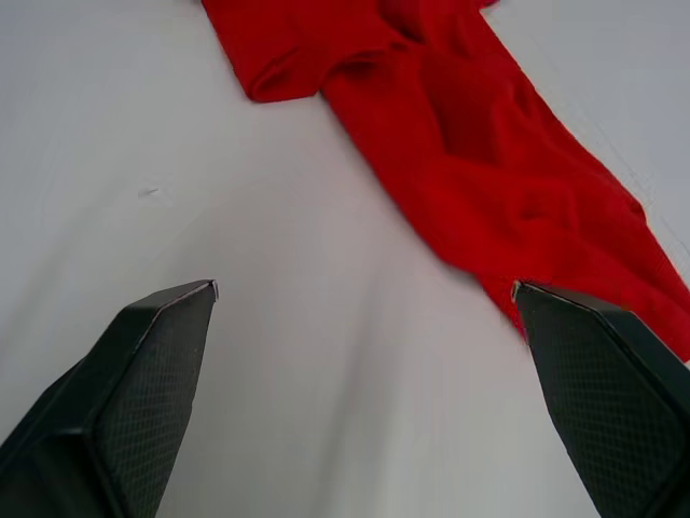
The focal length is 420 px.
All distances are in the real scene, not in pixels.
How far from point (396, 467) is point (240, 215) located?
0.12 m

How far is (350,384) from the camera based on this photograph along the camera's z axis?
0.527 ft

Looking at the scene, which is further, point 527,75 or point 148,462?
point 527,75

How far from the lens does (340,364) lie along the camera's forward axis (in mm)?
164

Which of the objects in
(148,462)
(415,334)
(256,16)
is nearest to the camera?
(148,462)

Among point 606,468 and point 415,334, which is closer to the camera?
point 606,468

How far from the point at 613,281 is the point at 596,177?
56 millimetres

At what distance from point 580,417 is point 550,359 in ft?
0.04

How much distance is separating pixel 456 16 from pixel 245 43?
0.440ft

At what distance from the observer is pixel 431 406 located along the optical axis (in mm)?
163

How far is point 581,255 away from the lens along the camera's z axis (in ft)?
0.61

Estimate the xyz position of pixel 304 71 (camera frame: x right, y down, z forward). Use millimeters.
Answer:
(-22, -102, 229)

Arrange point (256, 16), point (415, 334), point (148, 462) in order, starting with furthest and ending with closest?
1. point (256, 16)
2. point (415, 334)
3. point (148, 462)

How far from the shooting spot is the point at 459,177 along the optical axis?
197 mm

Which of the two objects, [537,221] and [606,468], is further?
[537,221]

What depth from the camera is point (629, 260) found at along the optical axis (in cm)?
19.0

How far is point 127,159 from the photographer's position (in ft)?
0.63

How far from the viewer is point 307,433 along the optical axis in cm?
14.7

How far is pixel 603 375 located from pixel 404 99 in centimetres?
19.3

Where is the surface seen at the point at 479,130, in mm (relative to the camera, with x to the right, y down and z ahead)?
(67, -65, 212)

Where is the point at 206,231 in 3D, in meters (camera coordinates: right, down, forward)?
(-0.059, -0.012, 0.180)

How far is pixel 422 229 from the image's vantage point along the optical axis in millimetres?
198
